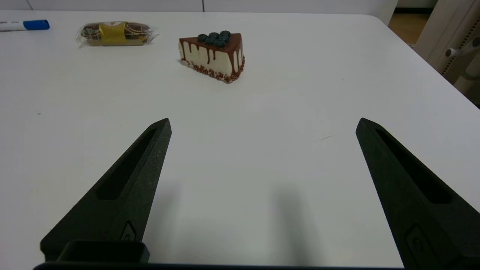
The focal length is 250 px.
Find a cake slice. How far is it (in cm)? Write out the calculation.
Pixel: (212, 51)
Endpoints: (209, 34), (215, 77)
Span in pixels = √((215 - 209)² + (77 - 34)²) = 43 px
True span ≈ 5.7 cm
Depth = focal length · true span / span in pixels = 250 · 5.7 / 43 = 33.1 cm
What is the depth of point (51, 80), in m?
0.343
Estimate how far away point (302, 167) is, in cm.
23.4
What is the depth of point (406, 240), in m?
0.085
